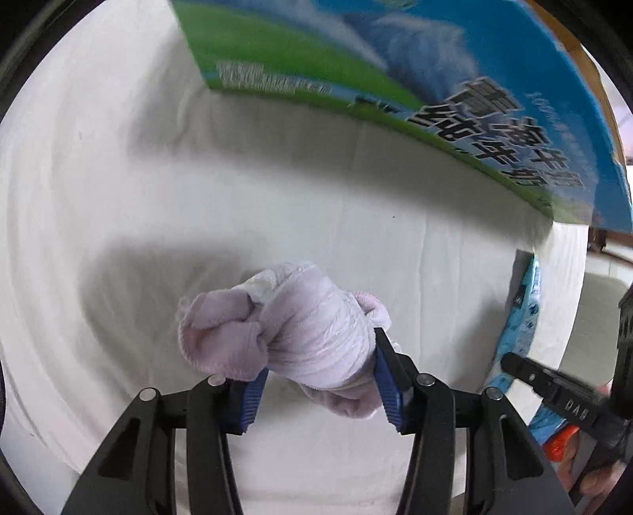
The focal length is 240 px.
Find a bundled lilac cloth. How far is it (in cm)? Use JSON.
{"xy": [293, 329], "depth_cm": 9.0}
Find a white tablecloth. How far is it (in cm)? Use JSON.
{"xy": [119, 198], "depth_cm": 11.4}
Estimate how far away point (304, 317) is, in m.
0.091
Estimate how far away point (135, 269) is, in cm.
12.3
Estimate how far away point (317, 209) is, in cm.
14.4
